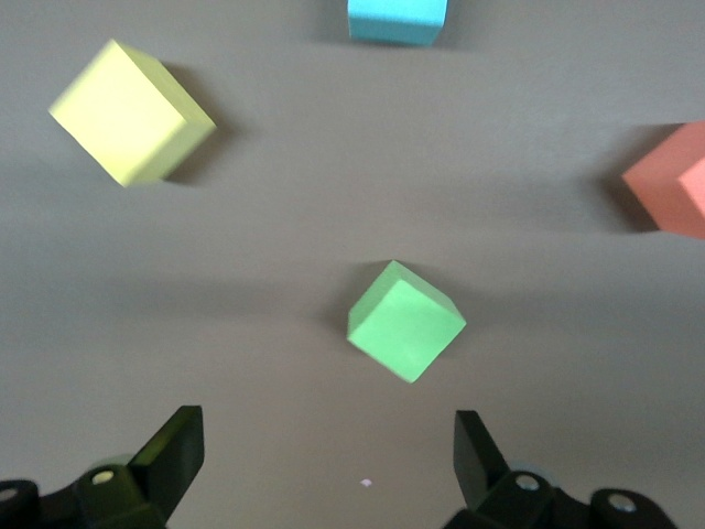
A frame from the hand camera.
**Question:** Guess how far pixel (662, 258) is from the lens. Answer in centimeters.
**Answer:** It's roughly 35.2 centimeters from the lens.

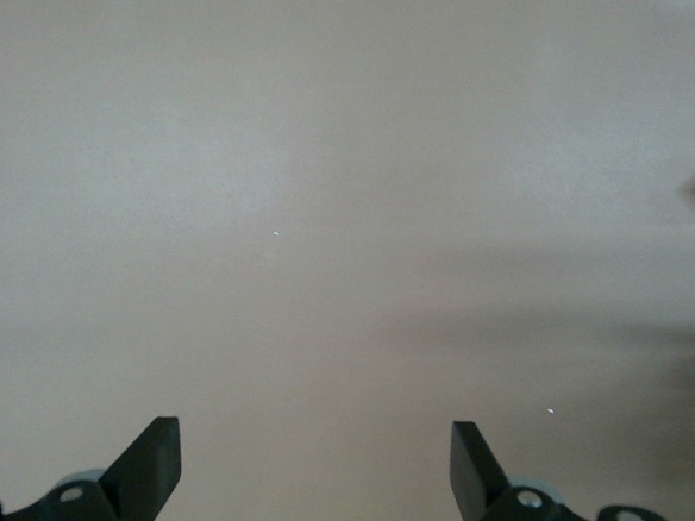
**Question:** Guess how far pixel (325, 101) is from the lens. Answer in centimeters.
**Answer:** It's roughly 57.7 centimeters from the lens.

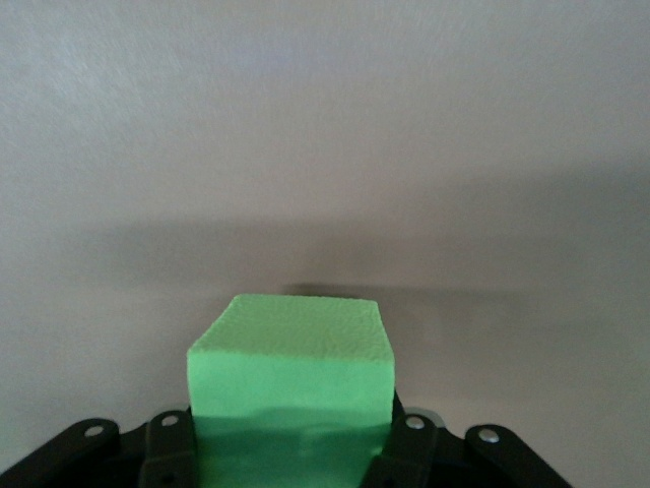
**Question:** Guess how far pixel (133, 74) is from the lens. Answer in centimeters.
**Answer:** It's roughly 16.4 centimeters from the lens.

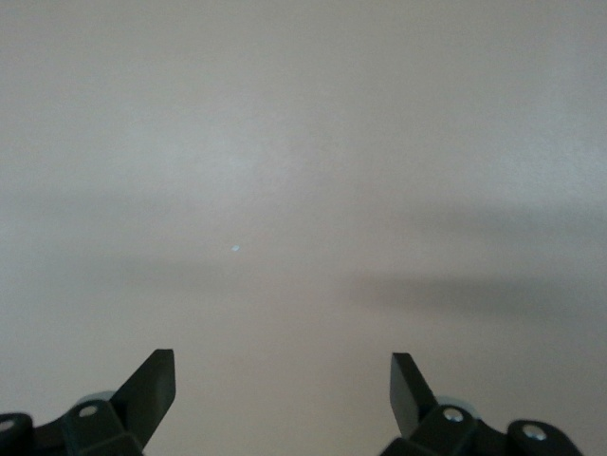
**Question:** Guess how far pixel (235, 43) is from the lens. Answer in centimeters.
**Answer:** It's roughly 40.5 centimeters from the lens.

